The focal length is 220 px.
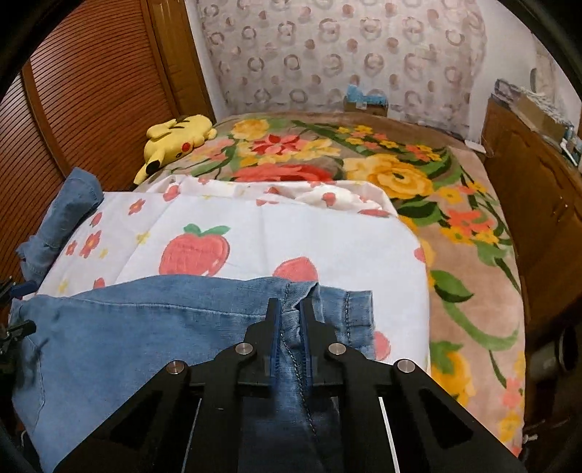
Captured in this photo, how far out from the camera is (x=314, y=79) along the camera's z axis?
55.28 inches

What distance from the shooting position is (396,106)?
1325mm

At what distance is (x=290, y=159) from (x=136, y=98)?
81.1 centimetres

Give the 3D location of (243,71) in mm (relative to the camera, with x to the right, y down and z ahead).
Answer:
(-351, -1538, 1501)

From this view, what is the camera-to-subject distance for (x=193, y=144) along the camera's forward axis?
94.0 centimetres

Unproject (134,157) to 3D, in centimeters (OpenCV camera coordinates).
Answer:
(-70.3, -45.7, 86.7)

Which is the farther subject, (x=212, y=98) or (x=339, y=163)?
(x=212, y=98)

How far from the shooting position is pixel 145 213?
299 millimetres

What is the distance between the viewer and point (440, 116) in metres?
1.207

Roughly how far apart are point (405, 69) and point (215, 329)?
6.080 feet

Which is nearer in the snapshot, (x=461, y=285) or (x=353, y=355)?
(x=353, y=355)

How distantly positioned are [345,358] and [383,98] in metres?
1.800

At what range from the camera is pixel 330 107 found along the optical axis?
1.554 m

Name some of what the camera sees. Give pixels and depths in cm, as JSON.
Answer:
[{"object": "yellow plush toy", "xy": [178, 140], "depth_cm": 87.3}, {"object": "floral blanket", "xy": [400, 174], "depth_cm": 70.5}]

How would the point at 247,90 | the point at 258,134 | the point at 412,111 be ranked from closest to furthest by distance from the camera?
the point at 258,134 < the point at 412,111 < the point at 247,90

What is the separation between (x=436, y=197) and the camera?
0.617 m

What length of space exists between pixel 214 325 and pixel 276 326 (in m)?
0.055

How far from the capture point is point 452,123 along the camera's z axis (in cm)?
119.3
